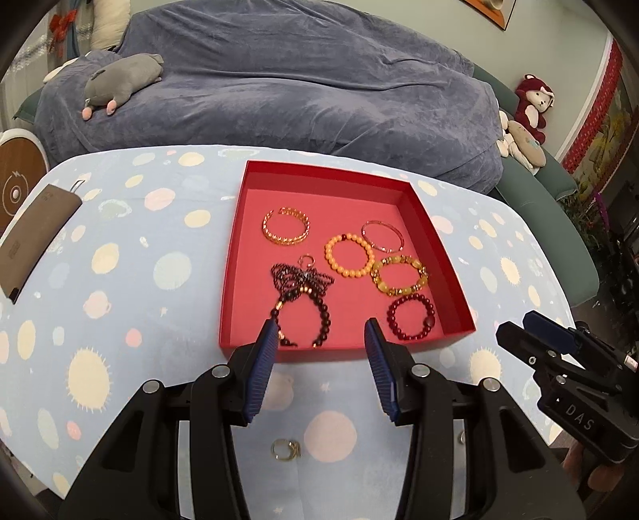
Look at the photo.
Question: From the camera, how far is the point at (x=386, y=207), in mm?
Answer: roughly 375mm

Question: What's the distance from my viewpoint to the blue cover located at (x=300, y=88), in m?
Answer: roughly 0.81m

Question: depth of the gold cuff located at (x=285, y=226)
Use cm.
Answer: roughly 30cm

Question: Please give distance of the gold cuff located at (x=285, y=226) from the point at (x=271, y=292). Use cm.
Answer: roughly 10cm

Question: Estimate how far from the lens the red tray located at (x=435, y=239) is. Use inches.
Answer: roughly 11in

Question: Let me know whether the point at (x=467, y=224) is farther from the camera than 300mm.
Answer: yes

